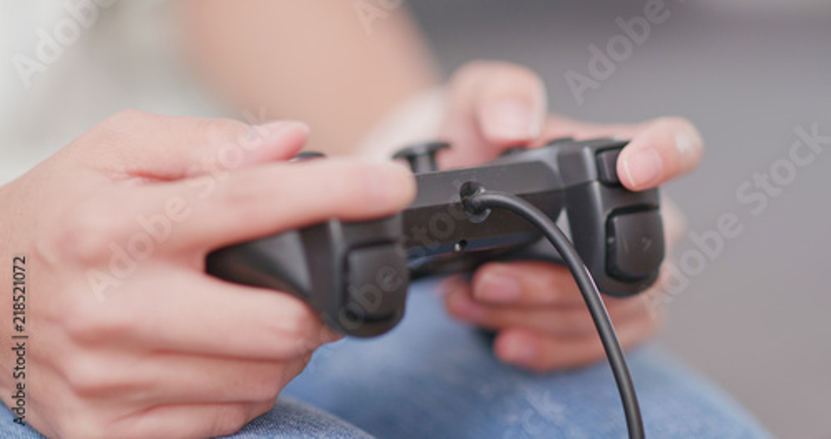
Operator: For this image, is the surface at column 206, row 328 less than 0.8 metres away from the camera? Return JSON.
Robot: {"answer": true}
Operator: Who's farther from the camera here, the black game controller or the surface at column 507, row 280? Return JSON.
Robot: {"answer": "surface at column 507, row 280"}
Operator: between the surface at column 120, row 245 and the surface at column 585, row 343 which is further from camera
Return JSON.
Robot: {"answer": "surface at column 585, row 343"}
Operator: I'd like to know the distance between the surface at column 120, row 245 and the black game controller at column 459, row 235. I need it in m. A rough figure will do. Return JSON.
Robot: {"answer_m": 0.11}
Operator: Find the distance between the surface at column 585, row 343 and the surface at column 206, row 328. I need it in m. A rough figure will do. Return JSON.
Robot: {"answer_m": 0.22}
